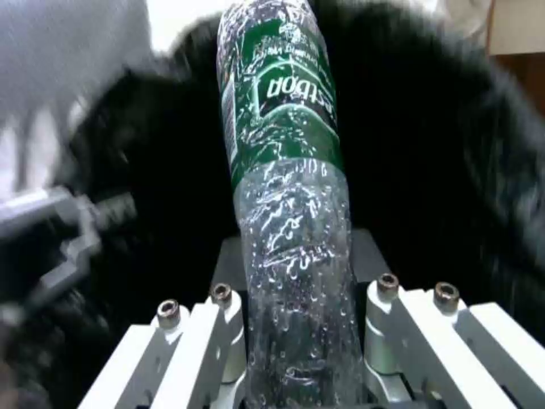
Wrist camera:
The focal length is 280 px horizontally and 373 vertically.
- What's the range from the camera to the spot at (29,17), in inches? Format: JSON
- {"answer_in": 15.7}
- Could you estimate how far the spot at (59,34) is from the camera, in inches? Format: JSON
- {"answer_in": 16.3}
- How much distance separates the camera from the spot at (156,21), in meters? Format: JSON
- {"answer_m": 0.467}
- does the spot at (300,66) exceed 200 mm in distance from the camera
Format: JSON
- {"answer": false}
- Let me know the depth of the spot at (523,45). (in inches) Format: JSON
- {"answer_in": 33.8}
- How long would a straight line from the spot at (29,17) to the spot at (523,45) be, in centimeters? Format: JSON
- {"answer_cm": 122.3}
